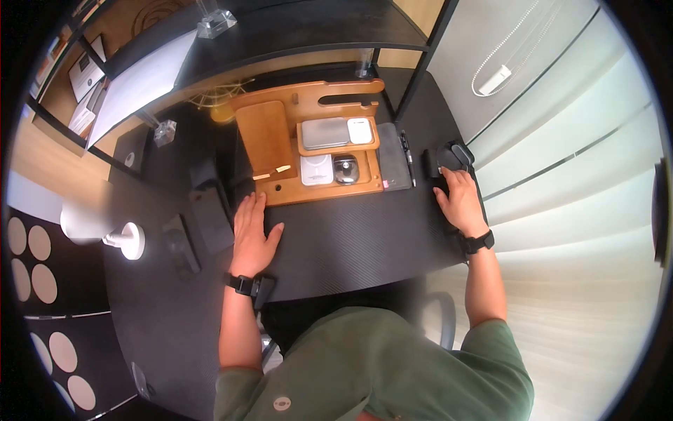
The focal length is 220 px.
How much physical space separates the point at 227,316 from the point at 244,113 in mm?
370

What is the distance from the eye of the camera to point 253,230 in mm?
388

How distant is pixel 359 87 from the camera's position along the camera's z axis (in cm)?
33.5

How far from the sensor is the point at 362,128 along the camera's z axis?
1.318 feet

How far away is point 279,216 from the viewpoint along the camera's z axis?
46.8cm

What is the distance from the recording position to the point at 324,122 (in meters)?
0.41

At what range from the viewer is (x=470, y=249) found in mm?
367

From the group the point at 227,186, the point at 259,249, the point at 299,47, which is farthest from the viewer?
the point at 227,186

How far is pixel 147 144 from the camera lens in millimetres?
465

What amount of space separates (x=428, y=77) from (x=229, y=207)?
2.269ft

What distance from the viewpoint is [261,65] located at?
20.00 inches

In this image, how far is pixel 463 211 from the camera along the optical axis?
0.38 m

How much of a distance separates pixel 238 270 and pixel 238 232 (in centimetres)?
8.6

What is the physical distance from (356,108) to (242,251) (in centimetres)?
36.0

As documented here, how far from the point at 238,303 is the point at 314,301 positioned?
0.854ft

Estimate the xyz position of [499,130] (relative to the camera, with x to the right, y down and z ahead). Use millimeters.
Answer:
(392, -202, 396)

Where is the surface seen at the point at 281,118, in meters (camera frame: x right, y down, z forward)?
(-0.100, -0.164, 0.342)

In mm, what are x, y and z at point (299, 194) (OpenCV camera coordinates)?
(-83, -38, 446)

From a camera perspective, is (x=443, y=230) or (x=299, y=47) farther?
(x=443, y=230)

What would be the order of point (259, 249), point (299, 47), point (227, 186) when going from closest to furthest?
point (299, 47)
point (259, 249)
point (227, 186)

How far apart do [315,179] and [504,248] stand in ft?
1.50

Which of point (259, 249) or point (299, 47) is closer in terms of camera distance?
point (299, 47)

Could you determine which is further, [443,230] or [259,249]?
[443,230]
